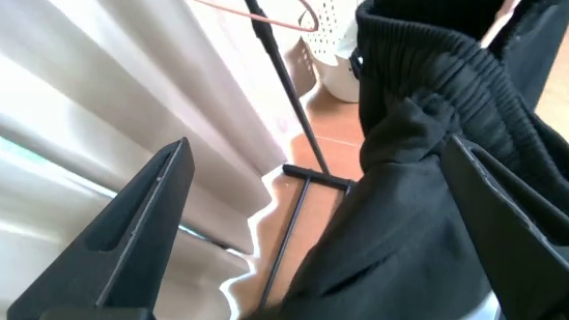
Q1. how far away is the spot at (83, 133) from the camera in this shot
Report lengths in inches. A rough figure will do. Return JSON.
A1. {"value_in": 23}

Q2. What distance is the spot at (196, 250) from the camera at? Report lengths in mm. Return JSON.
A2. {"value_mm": 942}

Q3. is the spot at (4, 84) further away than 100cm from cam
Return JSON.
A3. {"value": false}

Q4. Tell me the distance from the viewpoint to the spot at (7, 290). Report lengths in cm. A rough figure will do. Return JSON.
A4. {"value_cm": 54}

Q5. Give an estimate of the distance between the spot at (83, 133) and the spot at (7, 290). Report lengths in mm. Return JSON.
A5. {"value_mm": 275}

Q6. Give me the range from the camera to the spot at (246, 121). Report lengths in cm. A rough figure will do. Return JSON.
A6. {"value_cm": 105}

